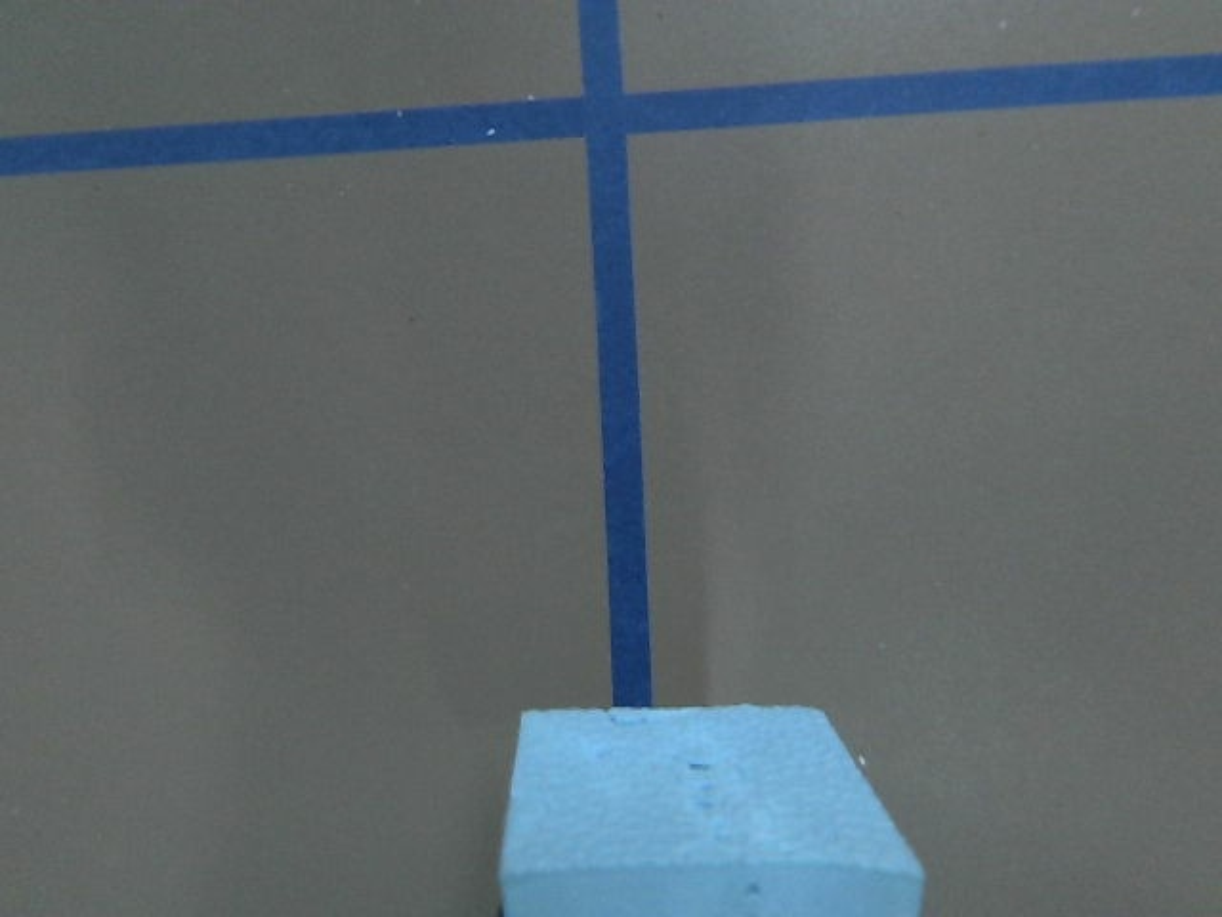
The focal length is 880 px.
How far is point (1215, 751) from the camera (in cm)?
21.8
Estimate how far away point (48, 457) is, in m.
0.227
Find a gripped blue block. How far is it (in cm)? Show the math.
Pixel: (690, 810)
Endpoints: (508, 811), (884, 811)
Size in pixels = 884 - 508 = 376 px
Actual size: about 6.2 cm
Depth = focal length * actual size / size in pixels = 880 * 6.2 / 376 = 14.5 cm
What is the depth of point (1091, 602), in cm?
21.9
